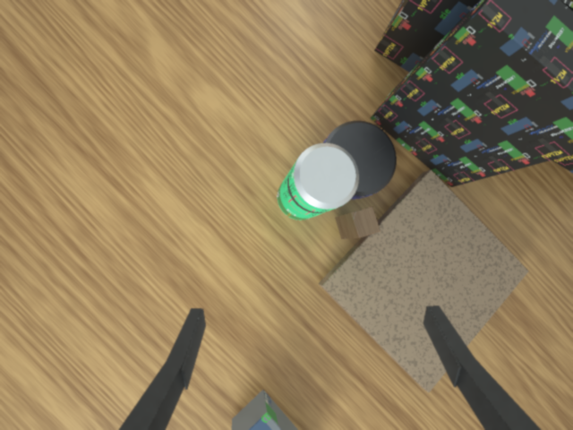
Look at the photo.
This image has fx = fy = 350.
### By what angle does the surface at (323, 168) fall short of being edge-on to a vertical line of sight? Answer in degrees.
90

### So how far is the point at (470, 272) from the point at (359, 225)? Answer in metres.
0.16

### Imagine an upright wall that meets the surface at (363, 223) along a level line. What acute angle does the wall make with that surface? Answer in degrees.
90

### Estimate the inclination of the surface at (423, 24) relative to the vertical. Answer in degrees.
0

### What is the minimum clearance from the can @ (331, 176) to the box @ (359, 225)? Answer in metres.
0.02

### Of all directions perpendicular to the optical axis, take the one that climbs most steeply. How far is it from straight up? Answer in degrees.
81

